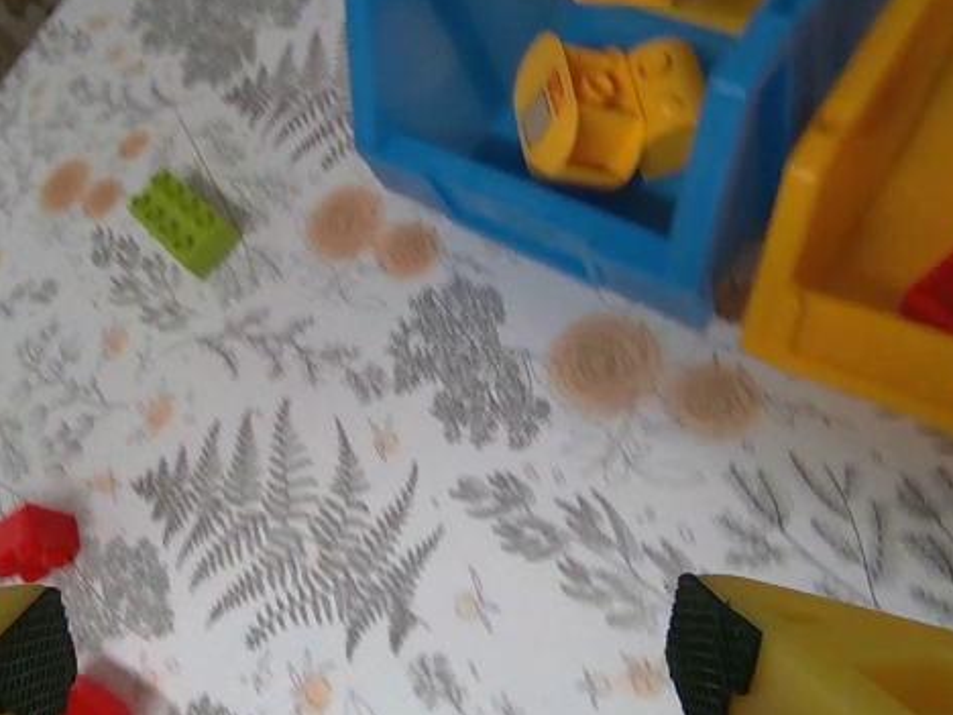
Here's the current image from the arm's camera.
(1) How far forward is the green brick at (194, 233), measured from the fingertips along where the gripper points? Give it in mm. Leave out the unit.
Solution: 317
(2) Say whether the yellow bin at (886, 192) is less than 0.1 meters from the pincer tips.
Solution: no
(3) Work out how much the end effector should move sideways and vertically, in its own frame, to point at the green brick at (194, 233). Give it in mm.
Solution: left: 83 / down: 62
